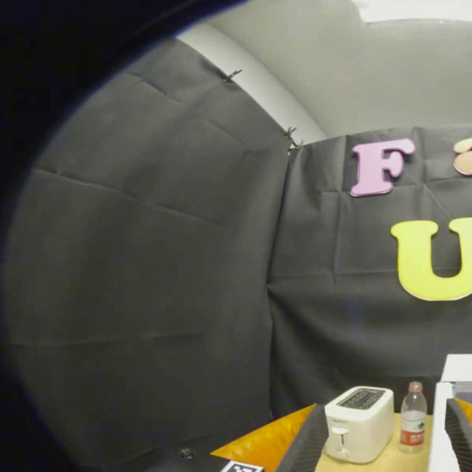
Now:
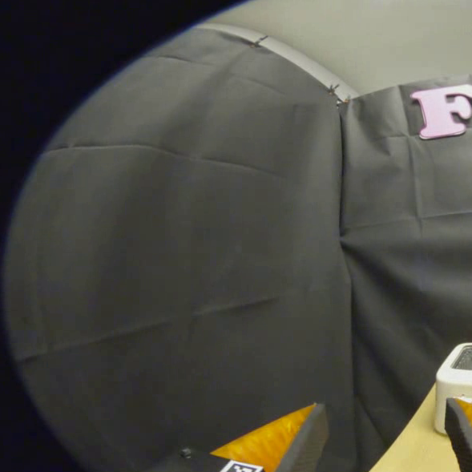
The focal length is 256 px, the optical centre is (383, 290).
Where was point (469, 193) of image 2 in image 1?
[383, 252]
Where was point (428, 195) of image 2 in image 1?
[345, 252]
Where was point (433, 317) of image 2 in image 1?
[341, 361]
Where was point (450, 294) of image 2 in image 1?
[354, 342]
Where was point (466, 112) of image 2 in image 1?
[397, 169]
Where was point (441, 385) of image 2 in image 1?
[329, 419]
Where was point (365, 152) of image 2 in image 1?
[300, 205]
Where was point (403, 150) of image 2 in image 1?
[333, 206]
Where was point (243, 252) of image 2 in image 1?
[180, 293]
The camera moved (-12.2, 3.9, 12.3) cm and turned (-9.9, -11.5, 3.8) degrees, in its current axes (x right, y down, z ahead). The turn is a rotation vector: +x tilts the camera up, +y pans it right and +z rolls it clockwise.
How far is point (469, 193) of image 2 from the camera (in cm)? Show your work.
Match in image 1: (383, 252)
Lens distortion: too large to triangulate
Depth by eye ≈ 75.1 cm
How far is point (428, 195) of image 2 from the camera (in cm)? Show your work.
Match in image 1: (345, 252)
Lens distortion: too large to triangulate
Depth by eye ≈ 80.4 cm
